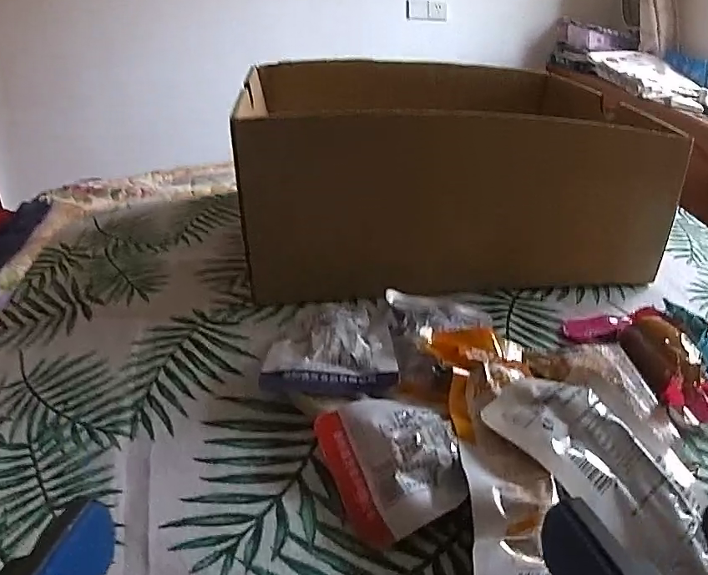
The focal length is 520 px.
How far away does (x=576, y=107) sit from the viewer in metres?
0.443

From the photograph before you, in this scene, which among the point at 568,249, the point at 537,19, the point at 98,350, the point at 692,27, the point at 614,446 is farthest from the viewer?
the point at 537,19

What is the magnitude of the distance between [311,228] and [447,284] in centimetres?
10.0

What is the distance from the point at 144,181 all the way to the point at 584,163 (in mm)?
1228

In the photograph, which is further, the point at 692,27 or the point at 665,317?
the point at 692,27

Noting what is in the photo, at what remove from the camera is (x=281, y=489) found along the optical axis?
0.207m

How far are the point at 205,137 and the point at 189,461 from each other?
2.043m

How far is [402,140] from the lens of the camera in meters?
0.275

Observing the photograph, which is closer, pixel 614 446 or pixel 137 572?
pixel 137 572

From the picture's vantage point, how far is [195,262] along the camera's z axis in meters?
0.377

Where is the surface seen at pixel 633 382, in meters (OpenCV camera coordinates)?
(0.145, 0.045, 0.233)

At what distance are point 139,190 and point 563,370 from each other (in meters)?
1.197

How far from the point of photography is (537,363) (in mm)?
264

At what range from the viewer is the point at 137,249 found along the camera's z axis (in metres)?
0.401

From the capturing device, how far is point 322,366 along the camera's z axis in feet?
0.815

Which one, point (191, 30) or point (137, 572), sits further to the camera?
point (191, 30)

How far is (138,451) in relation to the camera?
0.222 metres

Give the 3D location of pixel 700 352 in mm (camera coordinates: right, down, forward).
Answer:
(202, 31, 248)

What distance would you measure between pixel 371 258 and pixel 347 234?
23 millimetres

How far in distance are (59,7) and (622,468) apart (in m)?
2.272

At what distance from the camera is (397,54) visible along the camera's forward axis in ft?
6.656

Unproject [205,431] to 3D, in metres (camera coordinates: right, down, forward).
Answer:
(-0.072, 0.069, 0.234)

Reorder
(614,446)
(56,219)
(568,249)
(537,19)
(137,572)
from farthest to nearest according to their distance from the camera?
(537,19) → (56,219) → (568,249) → (614,446) → (137,572)
